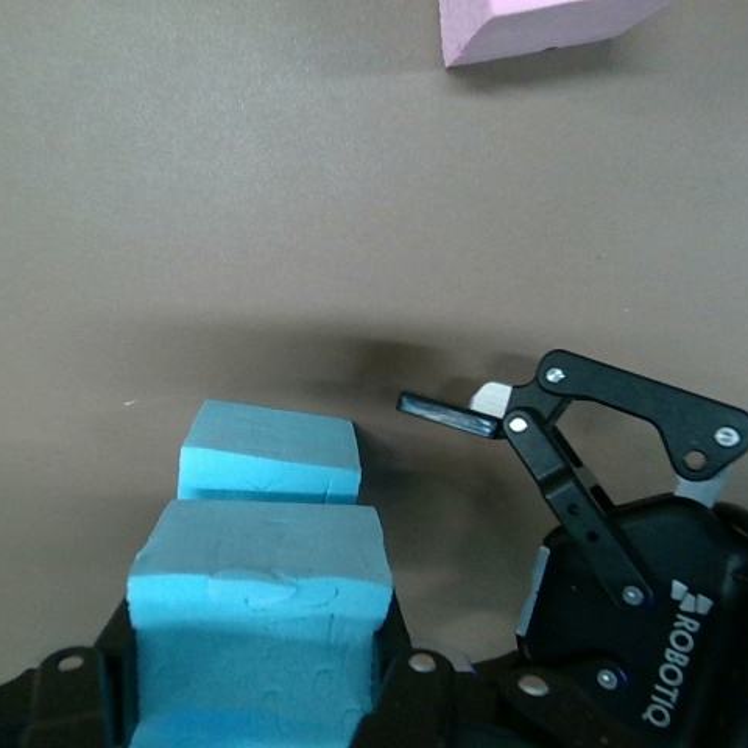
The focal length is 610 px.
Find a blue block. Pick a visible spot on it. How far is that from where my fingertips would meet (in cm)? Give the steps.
Where the fingertips would meet: at (263, 608), depth ~ 16.4 cm
Blue block: at (259, 600), depth ~ 13.5 cm
Forward = object depth - fingertip depth = 13.5 - 16.4 = -2.9 cm
Right of the fingertips ~ 0.1 cm
Down from the fingertips ~ -1.3 cm
Straight-line distance = sqrt(forward**2 + right**2 + down**2) = sqrt((-2.9)**2 + 0.1**2 + (-1.3)**2) = 3.2 cm
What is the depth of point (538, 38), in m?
0.200
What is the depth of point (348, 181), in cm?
23.6
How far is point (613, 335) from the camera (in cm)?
25.2
